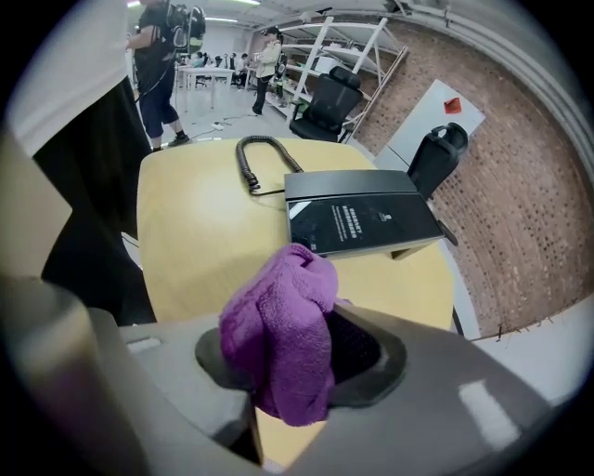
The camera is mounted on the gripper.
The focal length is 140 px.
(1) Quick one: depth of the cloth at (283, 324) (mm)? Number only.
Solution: 61
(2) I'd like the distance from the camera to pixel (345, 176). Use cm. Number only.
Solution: 17.0
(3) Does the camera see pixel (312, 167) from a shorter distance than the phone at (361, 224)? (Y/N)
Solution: N.
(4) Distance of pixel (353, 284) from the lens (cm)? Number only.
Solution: 15.9
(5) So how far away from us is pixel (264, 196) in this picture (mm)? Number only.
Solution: 174
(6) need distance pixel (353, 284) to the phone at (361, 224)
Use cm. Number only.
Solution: 7.4
